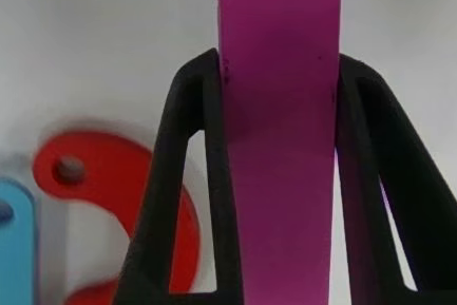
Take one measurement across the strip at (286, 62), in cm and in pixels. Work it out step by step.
Actual size ~ 2.1 cm
Endpoints: (220, 62), (338, 62)
Size in the image = 338 - 220 = 118 px
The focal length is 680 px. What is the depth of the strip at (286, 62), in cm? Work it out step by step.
Distance = focal length * actual size / size in the image = 680 * 2.1 / 118 = 12.1 cm
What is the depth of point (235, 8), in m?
0.119
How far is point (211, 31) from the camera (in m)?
0.187
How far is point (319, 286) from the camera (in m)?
0.137
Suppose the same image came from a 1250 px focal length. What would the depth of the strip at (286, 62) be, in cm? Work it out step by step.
Distance = focal length * actual size / size in the image = 1250 * 2.1 / 118 = 22.2 cm
